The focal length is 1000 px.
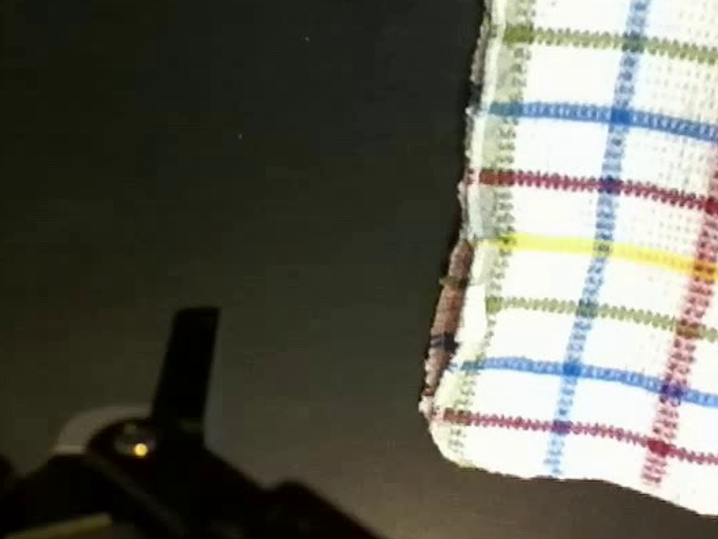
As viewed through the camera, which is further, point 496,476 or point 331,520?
point 496,476

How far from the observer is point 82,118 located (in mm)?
411

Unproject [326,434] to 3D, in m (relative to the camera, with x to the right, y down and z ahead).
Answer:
(-0.015, 0.076, 0.460)

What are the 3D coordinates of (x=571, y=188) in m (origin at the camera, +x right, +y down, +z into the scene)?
(0.086, -0.033, 0.411)

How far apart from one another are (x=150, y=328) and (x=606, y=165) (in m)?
0.208

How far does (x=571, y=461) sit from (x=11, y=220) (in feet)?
0.886

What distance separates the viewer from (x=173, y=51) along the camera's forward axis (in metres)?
0.400

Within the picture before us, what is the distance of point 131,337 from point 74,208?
0.064 metres

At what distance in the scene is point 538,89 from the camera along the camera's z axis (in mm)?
396

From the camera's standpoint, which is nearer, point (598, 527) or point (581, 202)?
point (581, 202)

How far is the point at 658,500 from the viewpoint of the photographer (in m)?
0.466

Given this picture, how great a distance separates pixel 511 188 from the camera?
1.350ft

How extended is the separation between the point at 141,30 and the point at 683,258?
0.239 meters

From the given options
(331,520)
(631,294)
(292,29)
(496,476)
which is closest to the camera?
(331,520)

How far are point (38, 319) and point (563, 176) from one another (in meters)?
0.237

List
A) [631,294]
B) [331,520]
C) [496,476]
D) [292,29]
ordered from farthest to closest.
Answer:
[496,476] → [631,294] → [292,29] → [331,520]

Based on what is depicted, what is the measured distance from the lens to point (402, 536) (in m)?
0.477

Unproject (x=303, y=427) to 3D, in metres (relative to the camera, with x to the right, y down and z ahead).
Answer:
(-0.026, 0.072, 0.458)

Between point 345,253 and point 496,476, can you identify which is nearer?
point 345,253

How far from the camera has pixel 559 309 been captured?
1.413ft

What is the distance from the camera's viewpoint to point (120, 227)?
1.401ft

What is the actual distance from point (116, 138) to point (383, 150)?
112 mm

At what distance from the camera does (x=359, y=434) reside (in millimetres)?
459
